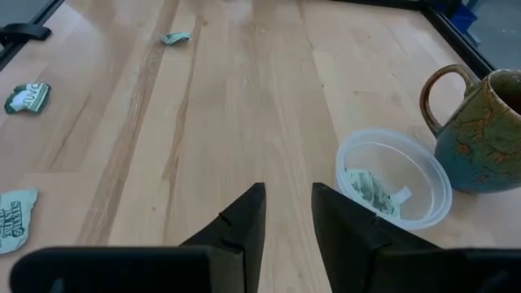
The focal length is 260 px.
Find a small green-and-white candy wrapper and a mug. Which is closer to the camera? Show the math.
Small green-and-white candy wrapper: pixel (28, 98), depth ≈ 29.3 cm
Mug: pixel (478, 137), depth ≈ 24.0 cm
Depths: 24.0 < 29.3
Closer: mug
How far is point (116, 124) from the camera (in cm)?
29.6
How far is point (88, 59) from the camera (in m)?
0.363
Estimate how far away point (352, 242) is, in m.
0.068
